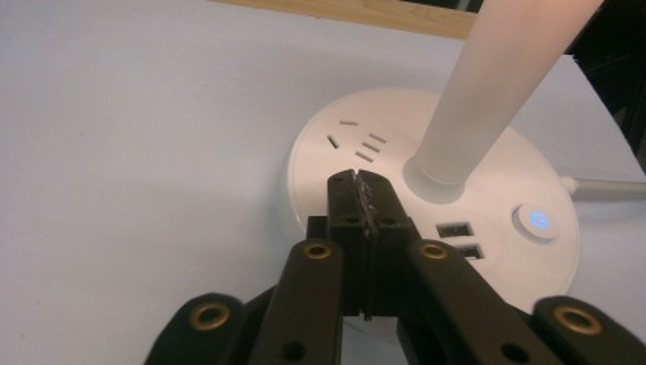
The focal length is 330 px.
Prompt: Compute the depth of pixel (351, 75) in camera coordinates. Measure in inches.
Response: The depth is 8.5 in.

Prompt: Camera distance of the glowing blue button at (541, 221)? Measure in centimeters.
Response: Around 12.4 cm.

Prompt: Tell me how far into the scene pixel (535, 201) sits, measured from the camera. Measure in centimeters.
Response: Approximately 13.1 cm.

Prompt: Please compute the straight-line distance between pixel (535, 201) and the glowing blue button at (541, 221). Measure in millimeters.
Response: Best guess: 11 mm.

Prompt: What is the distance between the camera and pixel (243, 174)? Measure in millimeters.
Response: Close to 160 mm.

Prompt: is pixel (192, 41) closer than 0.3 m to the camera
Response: yes

